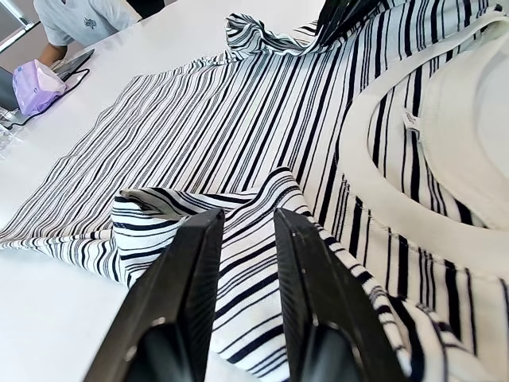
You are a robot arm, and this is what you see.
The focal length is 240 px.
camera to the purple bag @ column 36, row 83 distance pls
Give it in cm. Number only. 56.9
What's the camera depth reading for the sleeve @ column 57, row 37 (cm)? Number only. 93.0
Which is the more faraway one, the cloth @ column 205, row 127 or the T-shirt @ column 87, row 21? T-shirt
